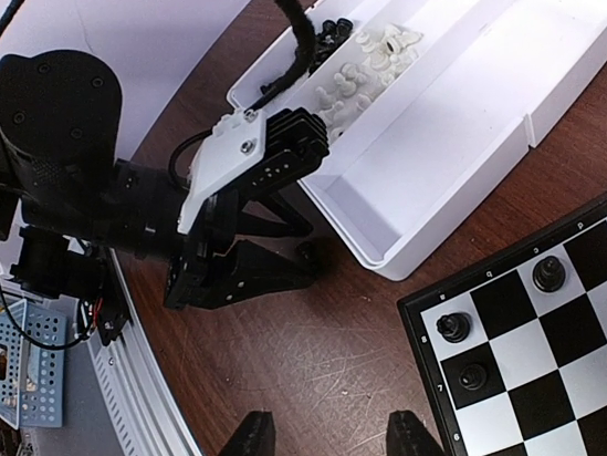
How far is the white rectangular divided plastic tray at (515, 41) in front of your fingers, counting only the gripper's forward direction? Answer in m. around 0.233 m
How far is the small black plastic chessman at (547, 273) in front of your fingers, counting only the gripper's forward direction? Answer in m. around 0.092 m
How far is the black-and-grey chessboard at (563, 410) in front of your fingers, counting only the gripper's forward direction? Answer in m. around 0.044 m
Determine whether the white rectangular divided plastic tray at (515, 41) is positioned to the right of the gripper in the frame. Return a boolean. true
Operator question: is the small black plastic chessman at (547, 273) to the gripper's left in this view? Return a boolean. false
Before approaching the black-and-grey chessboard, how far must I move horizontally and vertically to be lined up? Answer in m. 0.127 m right and 0.066 m down
